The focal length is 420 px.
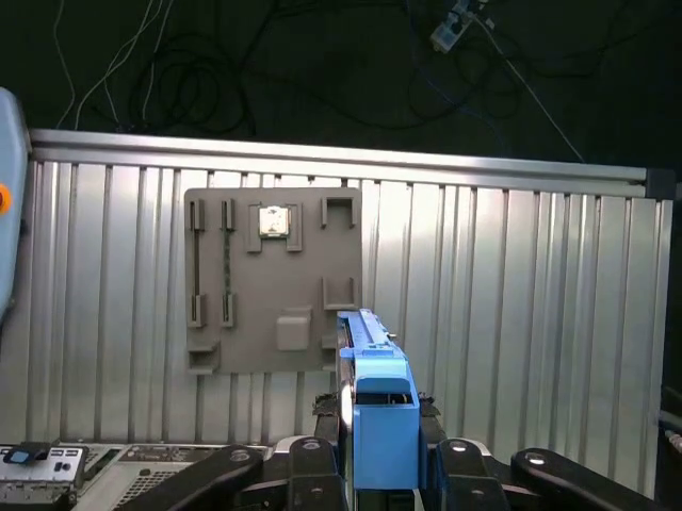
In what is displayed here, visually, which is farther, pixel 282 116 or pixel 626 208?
pixel 282 116

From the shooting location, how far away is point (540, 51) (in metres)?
1.336

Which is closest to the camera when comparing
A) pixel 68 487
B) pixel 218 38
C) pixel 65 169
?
pixel 68 487

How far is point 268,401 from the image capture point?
1.660 ft

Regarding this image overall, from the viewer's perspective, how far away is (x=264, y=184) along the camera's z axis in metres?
0.501

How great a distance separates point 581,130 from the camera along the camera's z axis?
1347mm

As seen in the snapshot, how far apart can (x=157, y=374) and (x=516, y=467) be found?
1.579ft

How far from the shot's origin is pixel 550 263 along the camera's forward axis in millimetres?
520

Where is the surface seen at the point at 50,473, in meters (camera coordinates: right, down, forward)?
(-0.254, 0.186, 0.364)

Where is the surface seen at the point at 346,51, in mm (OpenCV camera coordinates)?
(18, -652, 1305)

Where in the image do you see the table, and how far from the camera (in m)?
(534, 277), 0.519 m

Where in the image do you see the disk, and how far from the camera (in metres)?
(367, 347), 0.159 metres

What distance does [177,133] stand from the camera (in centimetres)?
130.4

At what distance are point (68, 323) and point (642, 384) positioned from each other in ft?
2.323

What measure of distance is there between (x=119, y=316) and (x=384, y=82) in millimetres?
1103

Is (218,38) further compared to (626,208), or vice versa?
(218,38)

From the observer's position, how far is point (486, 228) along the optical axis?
515mm

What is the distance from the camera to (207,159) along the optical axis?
1.639 ft

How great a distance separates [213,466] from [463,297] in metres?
0.454
